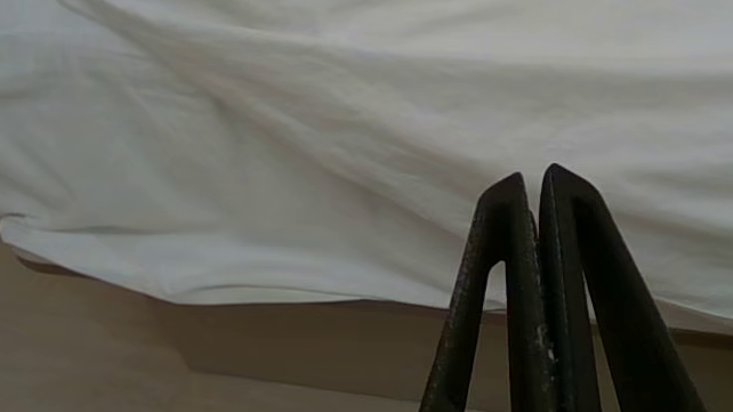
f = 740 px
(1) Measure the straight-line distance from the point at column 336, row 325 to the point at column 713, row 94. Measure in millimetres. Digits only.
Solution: 621
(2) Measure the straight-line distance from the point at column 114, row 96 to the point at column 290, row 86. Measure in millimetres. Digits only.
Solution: 215
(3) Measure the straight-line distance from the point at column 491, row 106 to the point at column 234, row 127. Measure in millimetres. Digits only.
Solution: 249
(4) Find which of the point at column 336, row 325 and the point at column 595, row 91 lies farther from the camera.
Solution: point at column 336, row 325
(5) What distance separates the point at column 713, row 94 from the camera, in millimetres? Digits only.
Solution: 408
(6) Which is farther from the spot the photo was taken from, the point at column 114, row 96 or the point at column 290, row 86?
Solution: point at column 114, row 96
